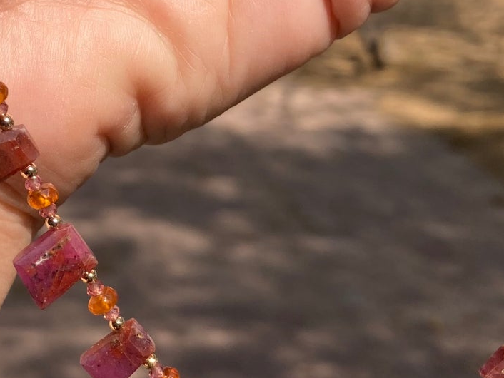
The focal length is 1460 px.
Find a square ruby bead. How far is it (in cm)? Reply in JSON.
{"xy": [54, 263], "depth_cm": 21.0}
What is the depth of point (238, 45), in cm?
22.8
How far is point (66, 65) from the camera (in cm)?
21.5
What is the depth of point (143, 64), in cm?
22.1
